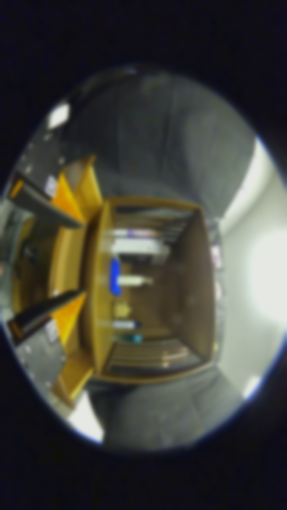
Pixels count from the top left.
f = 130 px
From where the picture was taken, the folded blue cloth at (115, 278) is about 50.5 cm away.
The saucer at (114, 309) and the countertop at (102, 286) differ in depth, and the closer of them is the countertop.
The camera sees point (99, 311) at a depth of 32.3 cm.
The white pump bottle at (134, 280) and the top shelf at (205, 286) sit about 32.8 cm from each other.
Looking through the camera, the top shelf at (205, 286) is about 38.1 cm away.
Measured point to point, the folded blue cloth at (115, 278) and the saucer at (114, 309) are 12.9 cm apart.
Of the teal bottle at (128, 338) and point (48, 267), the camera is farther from the teal bottle at (128, 338).
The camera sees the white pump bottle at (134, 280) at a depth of 55.6 cm.
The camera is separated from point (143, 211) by 113.6 cm.
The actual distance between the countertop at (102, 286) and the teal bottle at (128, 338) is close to 28.9 cm.
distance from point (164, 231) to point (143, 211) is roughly 63.1 cm
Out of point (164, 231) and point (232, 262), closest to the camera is point (164, 231).
